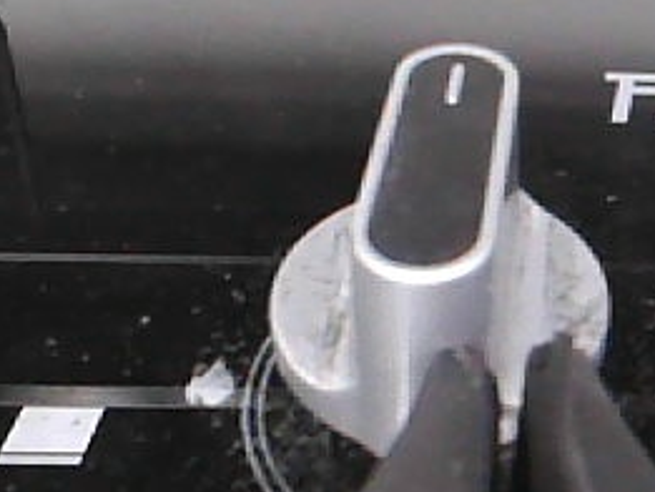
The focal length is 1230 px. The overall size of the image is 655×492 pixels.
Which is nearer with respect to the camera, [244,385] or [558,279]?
[558,279]

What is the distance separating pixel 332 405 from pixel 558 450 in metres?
0.056

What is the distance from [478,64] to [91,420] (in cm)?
7.0

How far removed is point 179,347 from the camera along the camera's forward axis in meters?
0.182

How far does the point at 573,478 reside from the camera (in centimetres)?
8.9

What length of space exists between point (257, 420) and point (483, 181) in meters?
0.053

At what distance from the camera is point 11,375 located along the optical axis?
7.16 inches

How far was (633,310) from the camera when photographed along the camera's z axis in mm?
181

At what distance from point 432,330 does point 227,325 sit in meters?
0.061

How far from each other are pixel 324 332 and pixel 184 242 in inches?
2.13

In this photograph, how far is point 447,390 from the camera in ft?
0.336

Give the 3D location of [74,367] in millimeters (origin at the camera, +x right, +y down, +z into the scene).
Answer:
(-34, 16, 182)

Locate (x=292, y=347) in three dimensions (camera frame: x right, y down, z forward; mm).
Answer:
(-4, 12, 152)

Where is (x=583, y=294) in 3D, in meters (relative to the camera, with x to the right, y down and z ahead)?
(0.032, 0.006, 0.154)

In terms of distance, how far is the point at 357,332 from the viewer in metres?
0.136

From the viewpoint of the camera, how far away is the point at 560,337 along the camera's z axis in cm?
15.0

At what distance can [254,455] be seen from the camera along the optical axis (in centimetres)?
16.6

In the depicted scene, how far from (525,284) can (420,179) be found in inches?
0.84

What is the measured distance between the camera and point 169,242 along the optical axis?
0.200 meters

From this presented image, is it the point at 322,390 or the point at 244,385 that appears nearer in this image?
the point at 322,390
